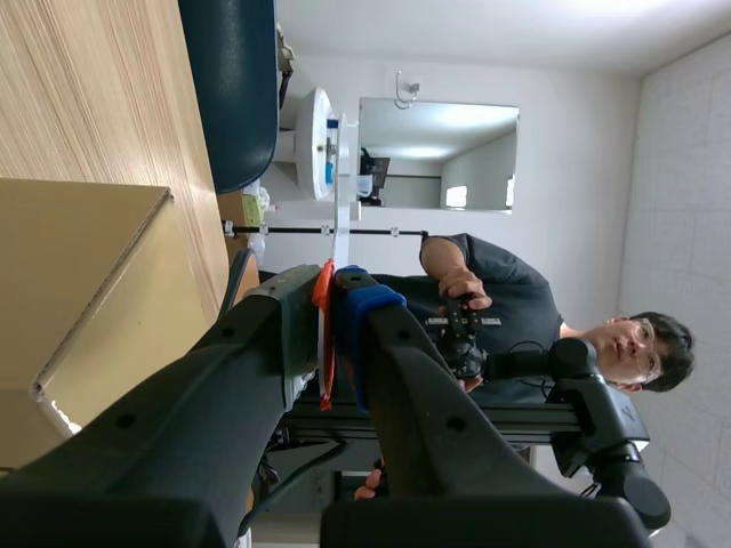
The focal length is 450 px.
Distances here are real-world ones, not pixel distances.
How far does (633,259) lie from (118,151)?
2.88 meters

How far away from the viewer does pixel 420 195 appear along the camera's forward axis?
292.0 centimetres

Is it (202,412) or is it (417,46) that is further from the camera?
(417,46)

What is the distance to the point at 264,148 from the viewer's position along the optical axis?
59.3 centimetres

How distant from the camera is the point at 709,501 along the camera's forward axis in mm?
2048

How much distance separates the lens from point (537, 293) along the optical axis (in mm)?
1157

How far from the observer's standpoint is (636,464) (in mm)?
808

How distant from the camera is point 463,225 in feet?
8.93

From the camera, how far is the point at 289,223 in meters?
2.47

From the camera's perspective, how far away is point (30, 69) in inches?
9.33

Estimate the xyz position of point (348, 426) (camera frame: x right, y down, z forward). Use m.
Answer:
(-0.045, 0.302, 0.868)

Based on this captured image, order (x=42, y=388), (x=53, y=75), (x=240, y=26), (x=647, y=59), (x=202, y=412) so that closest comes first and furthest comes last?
(x=202, y=412) → (x=42, y=388) → (x=53, y=75) → (x=240, y=26) → (x=647, y=59)

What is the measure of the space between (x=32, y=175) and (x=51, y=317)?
0.532 feet

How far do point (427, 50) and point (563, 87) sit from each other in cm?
84.1

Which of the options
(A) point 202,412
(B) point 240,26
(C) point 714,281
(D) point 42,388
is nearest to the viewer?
(A) point 202,412

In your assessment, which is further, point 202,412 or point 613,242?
point 613,242

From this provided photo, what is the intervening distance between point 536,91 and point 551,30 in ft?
1.64

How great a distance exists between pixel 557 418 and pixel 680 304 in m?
1.83

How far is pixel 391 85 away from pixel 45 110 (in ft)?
8.32

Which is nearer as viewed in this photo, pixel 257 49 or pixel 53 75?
pixel 53 75

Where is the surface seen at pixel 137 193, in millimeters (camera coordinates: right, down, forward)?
(-93, -31, 175)

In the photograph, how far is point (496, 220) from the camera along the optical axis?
2.71 meters

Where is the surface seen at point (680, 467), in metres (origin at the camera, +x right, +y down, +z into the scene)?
(1.554, 0.991, 2.226)
